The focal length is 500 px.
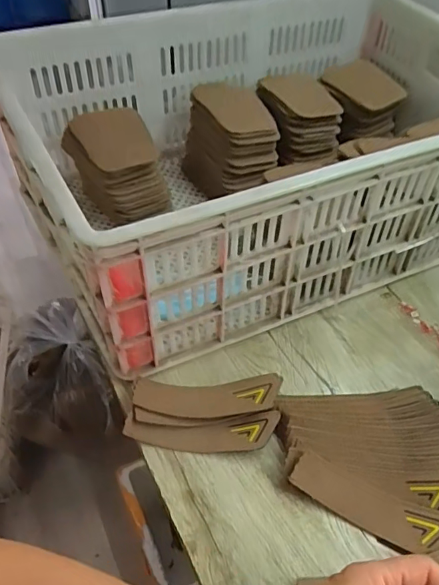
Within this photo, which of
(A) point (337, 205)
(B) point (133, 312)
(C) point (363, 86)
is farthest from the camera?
(C) point (363, 86)

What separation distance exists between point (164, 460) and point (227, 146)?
1.504 ft

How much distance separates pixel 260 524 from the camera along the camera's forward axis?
16.37 inches

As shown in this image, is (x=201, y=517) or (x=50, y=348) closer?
(x=201, y=517)

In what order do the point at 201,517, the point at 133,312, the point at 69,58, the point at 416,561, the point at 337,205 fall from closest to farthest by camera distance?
the point at 416,561 < the point at 201,517 < the point at 133,312 < the point at 337,205 < the point at 69,58

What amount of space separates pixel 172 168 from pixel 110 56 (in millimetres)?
179

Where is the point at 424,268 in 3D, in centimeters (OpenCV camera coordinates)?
(28.0, -2.6, 69.6)

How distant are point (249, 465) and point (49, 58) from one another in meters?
0.59

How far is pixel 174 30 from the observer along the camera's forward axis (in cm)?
78.5

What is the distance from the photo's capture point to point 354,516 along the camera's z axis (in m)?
0.42

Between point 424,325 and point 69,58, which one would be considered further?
point 69,58

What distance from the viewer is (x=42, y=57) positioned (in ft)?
2.41

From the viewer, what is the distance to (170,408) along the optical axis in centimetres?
50.2

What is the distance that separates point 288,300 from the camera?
0.60 meters

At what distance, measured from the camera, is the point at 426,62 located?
2.897 ft

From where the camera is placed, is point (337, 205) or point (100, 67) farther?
point (100, 67)

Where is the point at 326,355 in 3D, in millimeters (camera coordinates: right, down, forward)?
(126, 78, 580)

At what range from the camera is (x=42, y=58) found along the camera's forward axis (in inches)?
28.89

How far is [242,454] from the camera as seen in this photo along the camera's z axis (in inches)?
18.39

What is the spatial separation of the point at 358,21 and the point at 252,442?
0.76m

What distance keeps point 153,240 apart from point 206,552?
0.882 ft

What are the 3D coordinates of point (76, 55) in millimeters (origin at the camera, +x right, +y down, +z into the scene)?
(-186, -296, 753)

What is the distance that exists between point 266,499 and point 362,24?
0.81m
